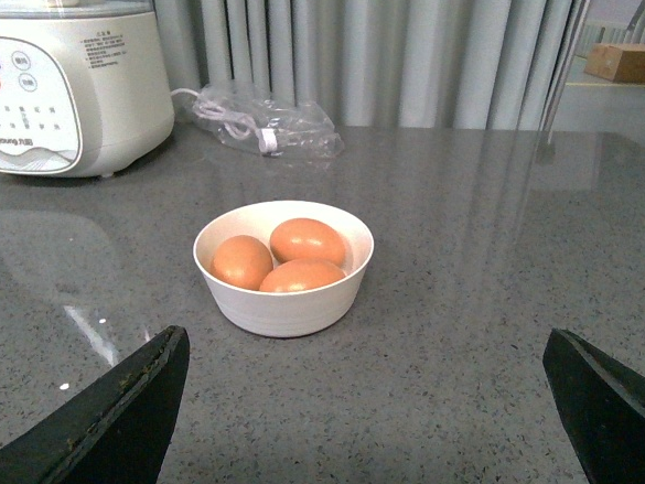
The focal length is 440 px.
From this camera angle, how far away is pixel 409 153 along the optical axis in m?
0.59

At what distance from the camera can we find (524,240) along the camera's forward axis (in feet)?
1.28

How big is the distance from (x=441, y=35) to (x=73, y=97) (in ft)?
1.62

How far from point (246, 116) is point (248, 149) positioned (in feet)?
0.20

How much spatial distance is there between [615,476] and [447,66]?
2.266 feet

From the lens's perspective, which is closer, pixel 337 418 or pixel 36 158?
pixel 337 418

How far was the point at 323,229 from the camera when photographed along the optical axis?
0.32 meters

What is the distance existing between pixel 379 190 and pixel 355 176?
0.146ft

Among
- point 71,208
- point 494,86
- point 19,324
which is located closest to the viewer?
point 19,324

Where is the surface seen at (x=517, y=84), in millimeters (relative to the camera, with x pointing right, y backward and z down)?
(296, -661, -240)

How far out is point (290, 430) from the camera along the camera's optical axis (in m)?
0.22

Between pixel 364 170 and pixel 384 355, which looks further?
pixel 364 170

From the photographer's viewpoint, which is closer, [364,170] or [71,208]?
[71,208]

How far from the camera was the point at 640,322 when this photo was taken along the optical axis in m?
0.30

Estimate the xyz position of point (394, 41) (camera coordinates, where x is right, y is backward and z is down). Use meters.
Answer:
(0.110, -0.667, -0.307)

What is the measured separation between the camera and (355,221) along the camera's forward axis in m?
0.32

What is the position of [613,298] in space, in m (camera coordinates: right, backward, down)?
(0.214, -0.319, 0.041)

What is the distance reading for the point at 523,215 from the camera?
0.43m

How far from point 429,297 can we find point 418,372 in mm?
75

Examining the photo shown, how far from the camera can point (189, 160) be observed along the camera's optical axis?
55.8cm

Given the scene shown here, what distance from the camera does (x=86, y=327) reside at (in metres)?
0.29

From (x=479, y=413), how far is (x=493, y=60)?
1.896ft

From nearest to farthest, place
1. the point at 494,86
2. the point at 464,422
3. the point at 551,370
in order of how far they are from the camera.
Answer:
the point at 551,370
the point at 464,422
the point at 494,86
